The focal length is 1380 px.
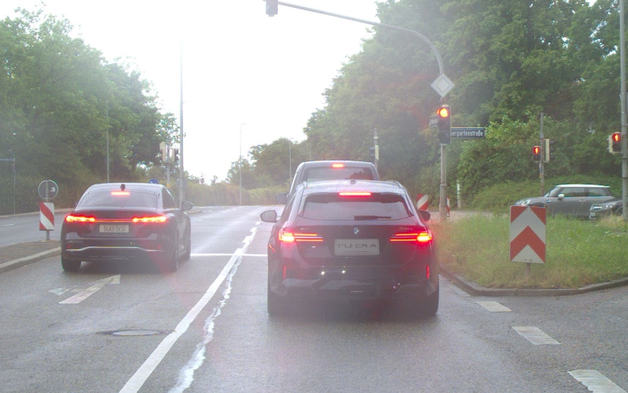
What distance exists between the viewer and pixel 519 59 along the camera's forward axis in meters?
68.6

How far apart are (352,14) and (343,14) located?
0.85ft

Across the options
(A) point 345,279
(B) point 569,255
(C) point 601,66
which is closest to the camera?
(A) point 345,279

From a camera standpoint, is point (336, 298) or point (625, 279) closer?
point (336, 298)

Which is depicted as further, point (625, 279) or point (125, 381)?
point (625, 279)

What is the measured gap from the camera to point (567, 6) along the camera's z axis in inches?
2761

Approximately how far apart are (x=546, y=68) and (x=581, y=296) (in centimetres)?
5079

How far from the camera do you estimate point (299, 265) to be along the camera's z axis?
14.5 meters

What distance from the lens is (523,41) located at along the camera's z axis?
225 feet

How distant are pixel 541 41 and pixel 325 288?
5928 centimetres

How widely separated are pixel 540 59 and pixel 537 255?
50463 millimetres

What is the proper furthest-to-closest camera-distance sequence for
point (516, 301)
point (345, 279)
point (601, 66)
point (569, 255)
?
point (601, 66) > point (569, 255) > point (516, 301) > point (345, 279)

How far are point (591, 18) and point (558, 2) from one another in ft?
26.6

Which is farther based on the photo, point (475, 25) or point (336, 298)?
point (475, 25)

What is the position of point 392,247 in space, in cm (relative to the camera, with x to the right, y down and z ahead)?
(82, 53, 1436)

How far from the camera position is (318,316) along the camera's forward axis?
1469 centimetres

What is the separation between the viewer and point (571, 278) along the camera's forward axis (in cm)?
1813

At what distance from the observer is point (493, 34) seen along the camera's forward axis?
71.1m

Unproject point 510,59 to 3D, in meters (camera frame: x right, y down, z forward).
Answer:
(10.35, -7.15, 72.55)

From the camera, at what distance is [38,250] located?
2645cm

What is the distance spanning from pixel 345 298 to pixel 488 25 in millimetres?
57145

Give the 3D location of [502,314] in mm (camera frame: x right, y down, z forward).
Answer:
(2116, 1310, 15423)

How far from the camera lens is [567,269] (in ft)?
60.8
